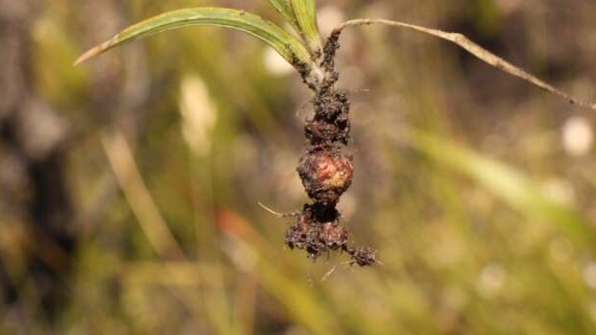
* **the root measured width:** 1.0 cm
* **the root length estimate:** 3.8 cm
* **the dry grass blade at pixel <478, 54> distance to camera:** 24.9 cm
